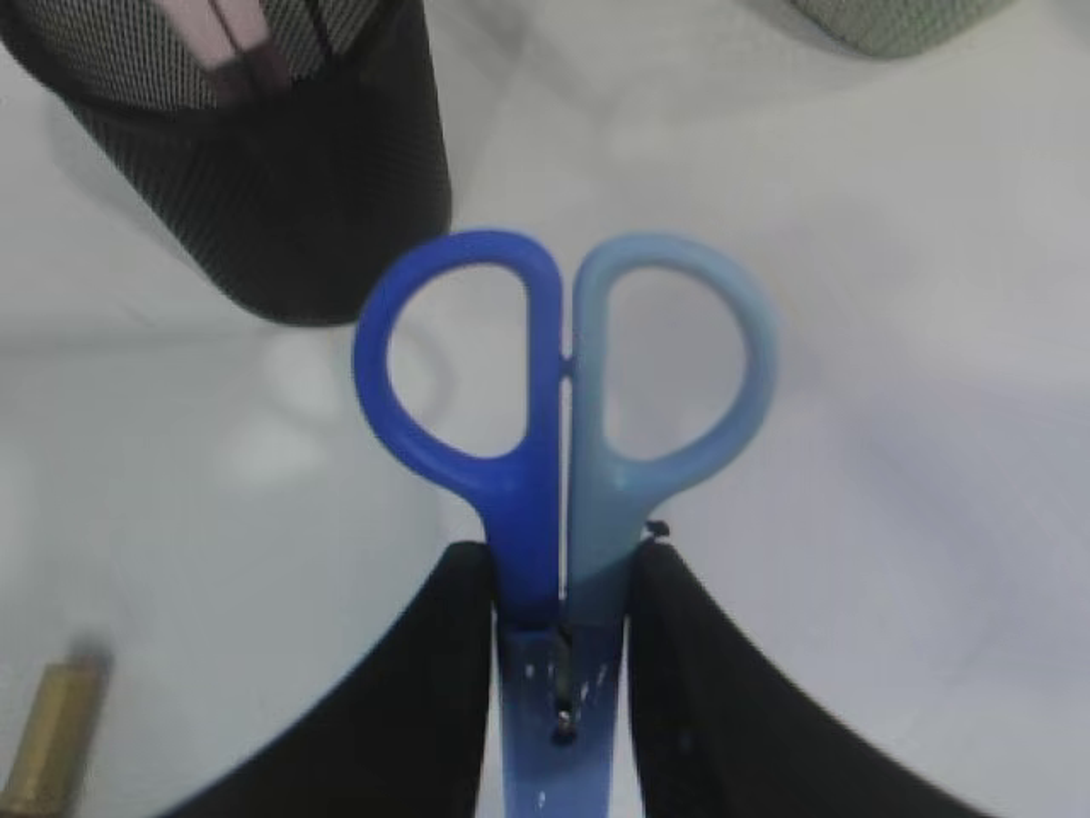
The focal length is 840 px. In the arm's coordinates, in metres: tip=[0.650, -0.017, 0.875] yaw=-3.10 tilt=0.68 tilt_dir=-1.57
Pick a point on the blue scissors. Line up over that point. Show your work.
Blue scissors: at (562, 638)
Going straight down, the gripper lands at: (562, 602)
Offset right in the image: about 0.000 m
Offset up in the image: about -0.004 m
Image right, in the arm's axes = (cos(yaw), sin(yaw)) = (cos(-3.10), sin(-3.10)) = (-0.999, -0.042)
Image up, in the arm's axes = (-sin(yaw), cos(yaw)) = (0.042, -0.999)
Move = offset right * image right + offset up * image up = 0.000 * (-0.999, -0.042) + (-0.004) * (0.042, -0.999) = (0.000, 0.004) m
New position = tip + move = (0.650, -0.017) + (0.000, 0.004) = (0.650, -0.013) m
Distance to move = sqrt(0.000^2 + 0.004^2) = 0.004 m
Lined up to begin with (within 0.02 m)? 0.004 < 0.02, so yes
